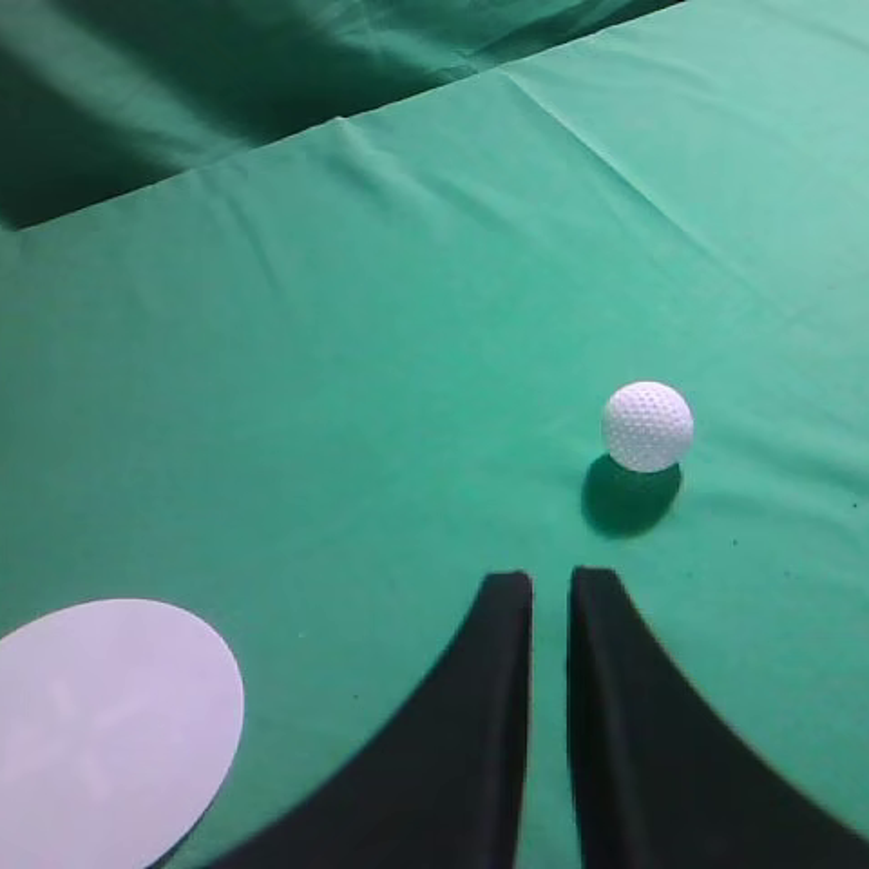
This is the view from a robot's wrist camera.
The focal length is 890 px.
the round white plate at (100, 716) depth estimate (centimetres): 34
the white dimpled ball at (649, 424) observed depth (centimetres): 37
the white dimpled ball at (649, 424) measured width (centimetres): 4
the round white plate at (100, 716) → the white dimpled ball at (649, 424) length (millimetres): 239
